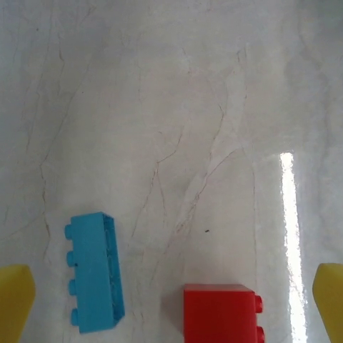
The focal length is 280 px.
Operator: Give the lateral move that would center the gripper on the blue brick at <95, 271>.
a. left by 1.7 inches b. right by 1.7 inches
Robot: a
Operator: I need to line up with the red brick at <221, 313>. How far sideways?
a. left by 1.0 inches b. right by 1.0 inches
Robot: b
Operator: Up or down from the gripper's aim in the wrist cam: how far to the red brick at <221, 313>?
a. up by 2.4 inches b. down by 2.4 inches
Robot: b
